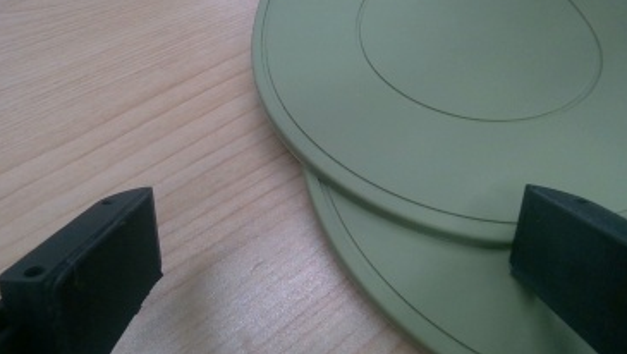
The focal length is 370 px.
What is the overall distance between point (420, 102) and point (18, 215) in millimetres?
138

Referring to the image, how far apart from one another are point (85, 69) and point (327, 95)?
112 mm

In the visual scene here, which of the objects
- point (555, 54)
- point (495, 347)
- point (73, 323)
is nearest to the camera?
point (73, 323)

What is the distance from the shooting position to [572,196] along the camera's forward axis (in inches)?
3.19

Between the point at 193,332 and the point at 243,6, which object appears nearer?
the point at 193,332

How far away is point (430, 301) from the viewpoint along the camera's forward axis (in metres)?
0.095

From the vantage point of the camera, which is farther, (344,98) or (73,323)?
(344,98)

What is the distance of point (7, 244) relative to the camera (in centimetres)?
11.5

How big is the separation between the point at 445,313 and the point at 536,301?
2.0cm

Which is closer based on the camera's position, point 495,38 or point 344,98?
point 344,98

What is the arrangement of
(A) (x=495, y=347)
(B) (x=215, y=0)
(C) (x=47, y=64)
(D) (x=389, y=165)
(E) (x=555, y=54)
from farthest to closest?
1. (B) (x=215, y=0)
2. (C) (x=47, y=64)
3. (E) (x=555, y=54)
4. (D) (x=389, y=165)
5. (A) (x=495, y=347)

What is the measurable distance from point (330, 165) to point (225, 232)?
0.042 m

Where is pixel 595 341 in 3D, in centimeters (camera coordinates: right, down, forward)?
(5.3, 3.1, 7.2)

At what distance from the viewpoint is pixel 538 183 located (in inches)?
3.99

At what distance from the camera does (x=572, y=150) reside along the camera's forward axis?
4.22 inches

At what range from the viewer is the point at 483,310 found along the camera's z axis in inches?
3.39

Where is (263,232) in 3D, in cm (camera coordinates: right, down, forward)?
(-1.6, 1.8, 11.8)

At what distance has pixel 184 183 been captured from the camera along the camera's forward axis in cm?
12.7

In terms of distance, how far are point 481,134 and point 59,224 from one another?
0.446 ft

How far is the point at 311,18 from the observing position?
0.469 ft

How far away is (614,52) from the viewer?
0.132 meters

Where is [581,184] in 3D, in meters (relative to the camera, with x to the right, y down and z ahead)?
(0.070, 0.002, 0.101)
